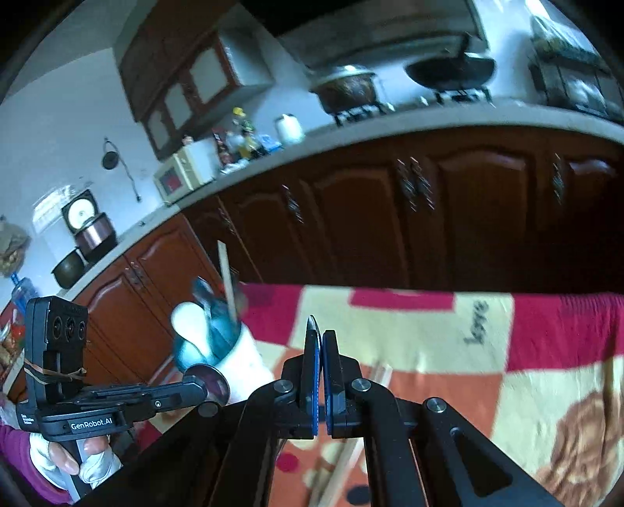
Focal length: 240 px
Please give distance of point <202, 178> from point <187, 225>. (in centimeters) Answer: roughly 31.5 cm
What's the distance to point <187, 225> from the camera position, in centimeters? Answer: It's about 123.0 cm away.
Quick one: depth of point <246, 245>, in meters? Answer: Roughly 1.101 m.
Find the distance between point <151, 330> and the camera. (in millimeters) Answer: It's 1067 mm away.
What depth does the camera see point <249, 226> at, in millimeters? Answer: The camera is 1015 mm from point <249, 226>.
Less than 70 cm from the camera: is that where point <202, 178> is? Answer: No.
